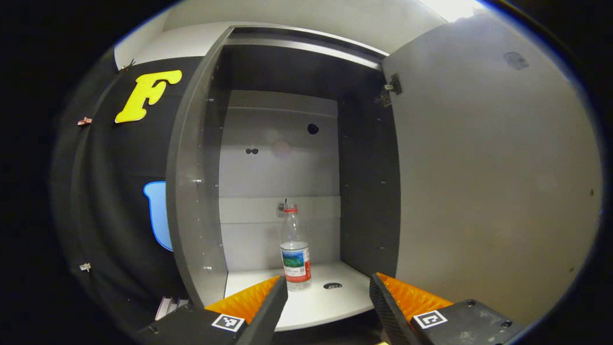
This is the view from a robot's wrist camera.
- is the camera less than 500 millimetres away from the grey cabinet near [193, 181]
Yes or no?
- yes
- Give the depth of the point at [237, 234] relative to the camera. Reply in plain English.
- About 465 millimetres from the camera.
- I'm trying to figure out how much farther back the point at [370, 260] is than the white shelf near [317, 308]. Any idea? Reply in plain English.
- I'd say 117 millimetres.
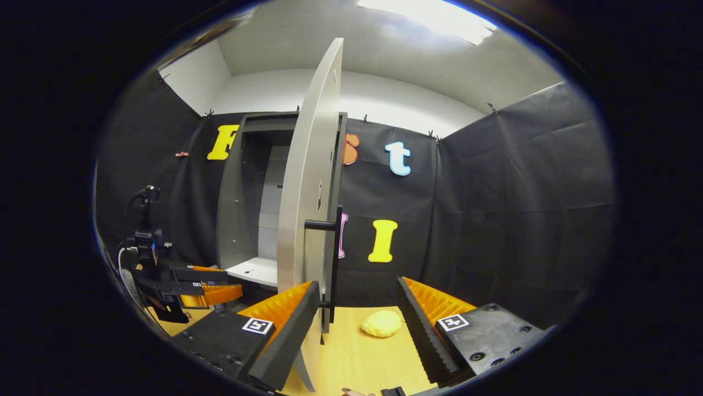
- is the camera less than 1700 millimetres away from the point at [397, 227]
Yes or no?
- yes
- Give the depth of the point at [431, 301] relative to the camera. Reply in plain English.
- About 91 millimetres from the camera.
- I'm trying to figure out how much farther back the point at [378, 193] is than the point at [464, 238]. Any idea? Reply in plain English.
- I'd say 379 millimetres.
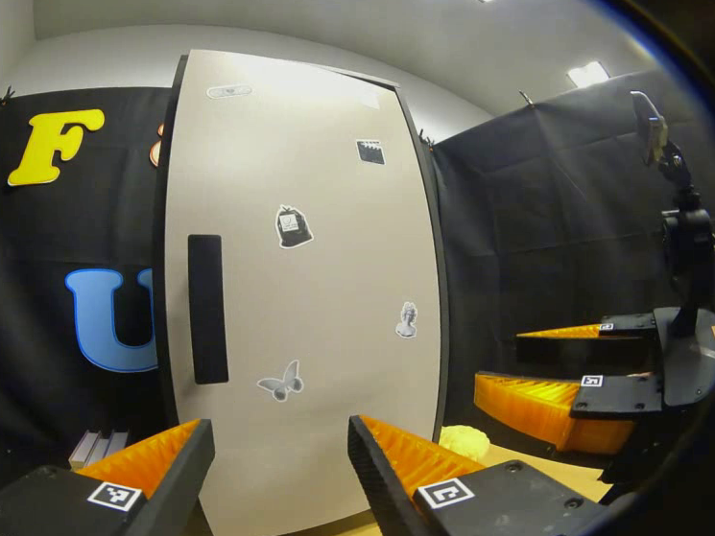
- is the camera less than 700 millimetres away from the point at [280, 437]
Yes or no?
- yes
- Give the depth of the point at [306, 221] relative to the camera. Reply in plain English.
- About 355 millimetres from the camera.
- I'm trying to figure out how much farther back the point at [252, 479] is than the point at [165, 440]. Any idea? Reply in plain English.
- I'd say 184 millimetres.
